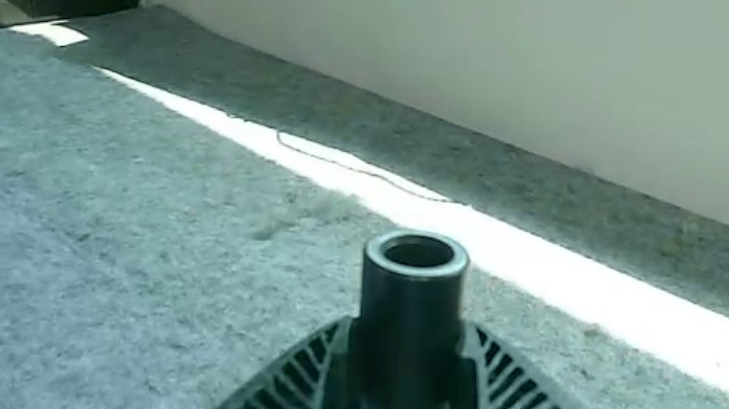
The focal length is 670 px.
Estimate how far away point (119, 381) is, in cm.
28.1
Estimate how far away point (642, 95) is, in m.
0.464
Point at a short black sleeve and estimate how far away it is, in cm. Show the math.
Location: (413, 332)
Opposite edges: (358, 332), (460, 343)
Span in the image = √((460 - 358)² + (343 - 332)²) = 103 px
Real span ≈ 1.8 cm
Distance = focal length × real span / span in the image = 670 × 1.8 / 103 = 11.7 cm
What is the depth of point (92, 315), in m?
0.313
